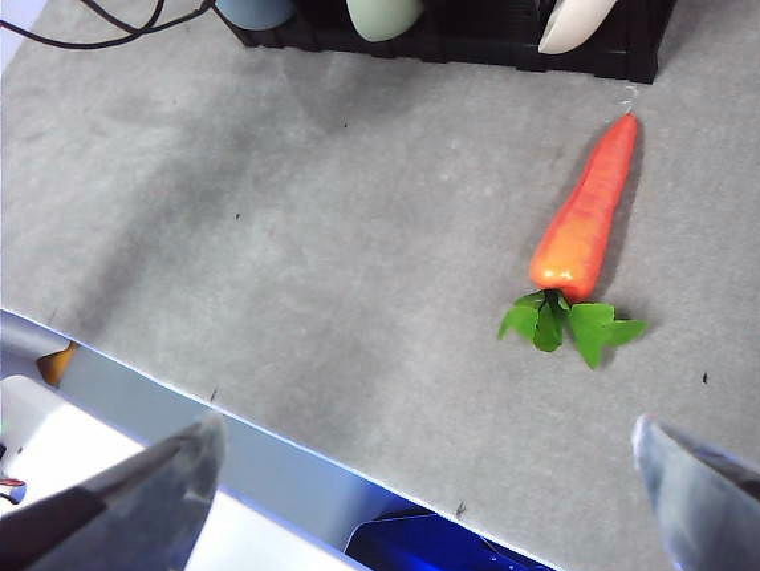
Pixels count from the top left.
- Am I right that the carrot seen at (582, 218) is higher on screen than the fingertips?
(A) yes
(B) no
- (A) yes
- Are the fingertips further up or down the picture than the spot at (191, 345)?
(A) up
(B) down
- (B) down
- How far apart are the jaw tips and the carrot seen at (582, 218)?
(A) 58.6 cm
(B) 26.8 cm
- (B) 26.8 cm
